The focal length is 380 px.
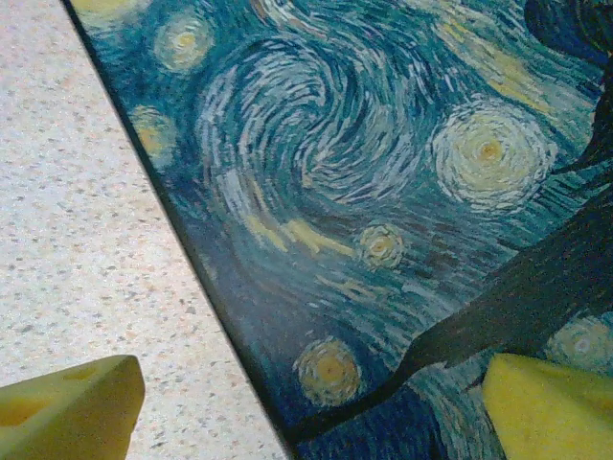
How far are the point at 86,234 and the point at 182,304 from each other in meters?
0.074

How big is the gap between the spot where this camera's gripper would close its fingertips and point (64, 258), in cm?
19.0

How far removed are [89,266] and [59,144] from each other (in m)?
0.081

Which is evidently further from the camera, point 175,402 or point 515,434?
point 175,402

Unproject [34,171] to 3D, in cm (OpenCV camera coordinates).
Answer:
(-16.9, -3.9, 22.9)

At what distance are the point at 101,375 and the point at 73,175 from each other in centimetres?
18.7

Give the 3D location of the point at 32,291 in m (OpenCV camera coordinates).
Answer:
(-0.161, 0.034, 0.217)

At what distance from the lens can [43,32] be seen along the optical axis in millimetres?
245

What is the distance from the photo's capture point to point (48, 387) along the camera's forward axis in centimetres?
7.3

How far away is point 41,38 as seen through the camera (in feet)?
0.801

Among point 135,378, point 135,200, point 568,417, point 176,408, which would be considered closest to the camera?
point 568,417

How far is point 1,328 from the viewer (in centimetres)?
21.7

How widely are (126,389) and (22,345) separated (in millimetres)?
177

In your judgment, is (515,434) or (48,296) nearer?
(515,434)

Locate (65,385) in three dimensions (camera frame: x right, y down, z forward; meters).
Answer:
(-0.048, 0.030, 0.074)

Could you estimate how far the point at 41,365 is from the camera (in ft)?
0.685

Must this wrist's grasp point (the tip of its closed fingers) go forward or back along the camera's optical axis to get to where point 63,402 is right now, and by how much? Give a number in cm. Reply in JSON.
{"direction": "back", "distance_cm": 2.5}

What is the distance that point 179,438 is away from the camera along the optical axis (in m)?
0.189

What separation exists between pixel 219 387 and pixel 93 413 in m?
0.123

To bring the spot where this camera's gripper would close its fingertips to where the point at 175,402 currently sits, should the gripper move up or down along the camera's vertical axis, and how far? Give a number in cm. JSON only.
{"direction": "down", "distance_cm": 5.2}

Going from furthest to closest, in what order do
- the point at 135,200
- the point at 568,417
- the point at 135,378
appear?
the point at 135,200, the point at 135,378, the point at 568,417

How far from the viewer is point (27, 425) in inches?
2.44

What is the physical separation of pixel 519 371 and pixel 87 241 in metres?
0.221

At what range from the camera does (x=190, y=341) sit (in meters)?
0.196

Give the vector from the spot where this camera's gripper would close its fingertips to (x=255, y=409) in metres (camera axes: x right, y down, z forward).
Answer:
(-0.027, 0.052, 0.092)

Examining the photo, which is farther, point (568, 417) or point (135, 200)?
point (135, 200)

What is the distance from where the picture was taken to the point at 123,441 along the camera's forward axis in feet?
0.280
